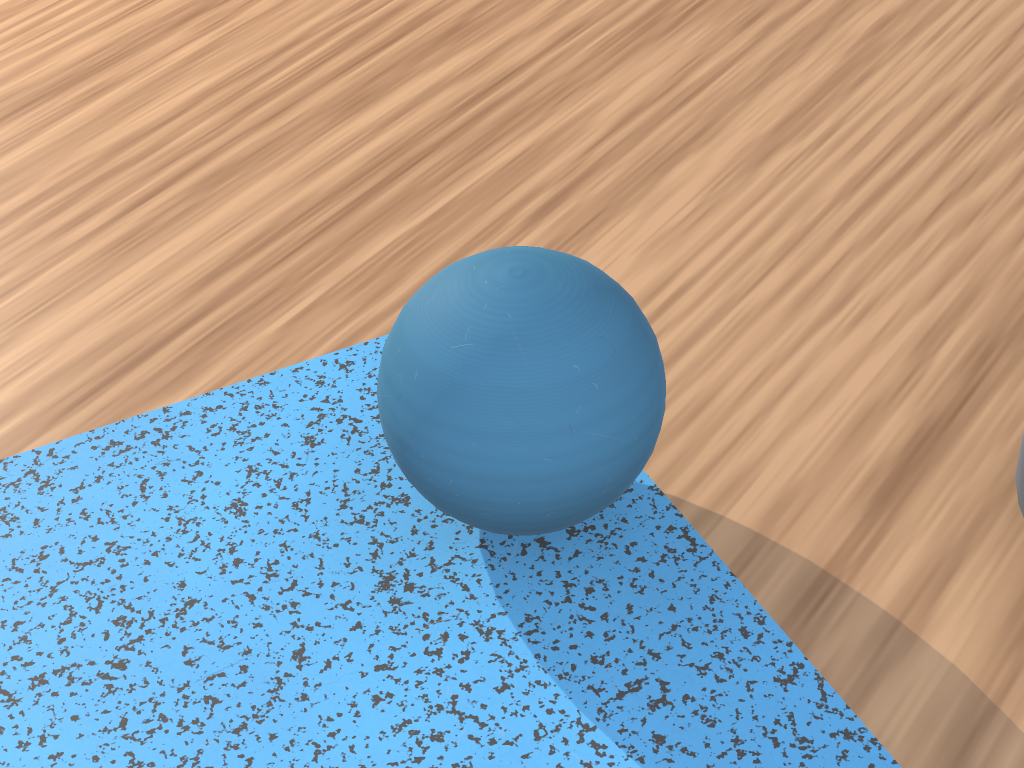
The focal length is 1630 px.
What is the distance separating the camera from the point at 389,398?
30.8 cm

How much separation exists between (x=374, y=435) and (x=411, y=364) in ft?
0.189

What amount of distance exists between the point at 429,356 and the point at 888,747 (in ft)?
0.352

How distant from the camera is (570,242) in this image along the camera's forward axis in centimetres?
41.4

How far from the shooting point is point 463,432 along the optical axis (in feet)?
0.971

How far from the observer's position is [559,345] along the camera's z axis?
11.61 inches

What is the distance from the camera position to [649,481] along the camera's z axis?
341 mm

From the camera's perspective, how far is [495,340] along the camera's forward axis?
0.967ft

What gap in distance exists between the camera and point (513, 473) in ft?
0.974

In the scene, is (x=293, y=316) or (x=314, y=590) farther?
(x=293, y=316)

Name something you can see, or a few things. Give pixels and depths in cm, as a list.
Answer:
- ball (521, 390): 29.3 cm

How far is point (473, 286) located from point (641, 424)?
41 millimetres

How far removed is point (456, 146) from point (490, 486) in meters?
0.176

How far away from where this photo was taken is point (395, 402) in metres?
0.306

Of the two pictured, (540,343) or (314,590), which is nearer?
(540,343)

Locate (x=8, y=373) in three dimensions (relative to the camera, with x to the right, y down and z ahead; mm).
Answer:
(-117, -2, 380)

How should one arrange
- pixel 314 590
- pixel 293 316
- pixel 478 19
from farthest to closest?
pixel 478 19 → pixel 293 316 → pixel 314 590

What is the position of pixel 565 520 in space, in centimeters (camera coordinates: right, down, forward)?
(1.0, 2.6, 31.0)
